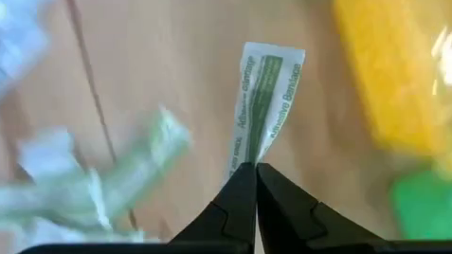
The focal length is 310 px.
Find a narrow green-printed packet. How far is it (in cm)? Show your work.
Location: (270, 63)
Edge pixels: (256, 162), (275, 46)
Apparent size = √((275 - 256)² + (162 - 46)²) = 118 px
Real size ≈ 4.0 cm
Depth = focal length · real size / apparent size = 310 · 4.0 / 118 = 10.5 cm
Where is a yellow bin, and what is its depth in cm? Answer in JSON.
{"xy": [437, 14], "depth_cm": 18.9}
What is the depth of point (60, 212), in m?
0.14
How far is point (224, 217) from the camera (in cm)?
6.9
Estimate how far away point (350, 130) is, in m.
0.17
